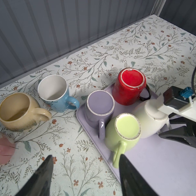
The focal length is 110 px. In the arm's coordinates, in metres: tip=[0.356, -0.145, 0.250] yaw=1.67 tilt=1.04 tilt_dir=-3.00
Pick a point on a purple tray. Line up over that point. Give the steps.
Purple tray: at (174, 169)
Going straight down, the gripper lands at: (89, 169)
Gap right in the picture ≈ 0.219 m
Gap up in the picture ≈ -0.002 m
Picture right, in the arm's axes = (cos(yaw), sin(yaw)) = (cos(1.67), sin(1.67)) = (-0.099, 0.995)
Picture up, in the arm's axes = (-sin(yaw), cos(yaw)) = (-0.995, -0.099)
Move = gap right × picture right + gap up × picture up = 0.219 × (-0.099, 0.995) + (-0.002) × (-0.995, -0.099) = (-0.020, 0.218) m
Goal = tip + move = (0.356, -0.145) + (-0.020, 0.218) = (0.336, 0.073) m
Length of the move = √((-0.020)² + 0.218²) = 0.219 m
Lined up before moving (within 0.02 m)? 0.219 ≥ 0.02, so no
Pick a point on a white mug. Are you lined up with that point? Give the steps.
White mug: at (147, 122)
Going straight down, the gripper lands at: (89, 169)
Gap right in the picture ≈ 0.148 m
Gap up in the picture ≈ 0.092 m
Picture right, in the arm's axes = (cos(yaw), sin(yaw)) = (cos(1.67), sin(1.67)) = (-0.099, 0.995)
Picture up, in the arm's axes = (-sin(yaw), cos(yaw)) = (-0.995, -0.099)
Move = gap right × picture right + gap up × picture up = 0.148 × (-0.099, 0.995) + 0.092 × (-0.995, -0.099) = (-0.106, 0.138) m
Goal = tip + move = (0.356, -0.145) + (-0.106, 0.138) = (0.250, -0.007) m
Length of the move = √((-0.106)² + 0.138²) = 0.174 m
Lined up (within 0.02 m)? 0.174 ≥ 0.02, so no
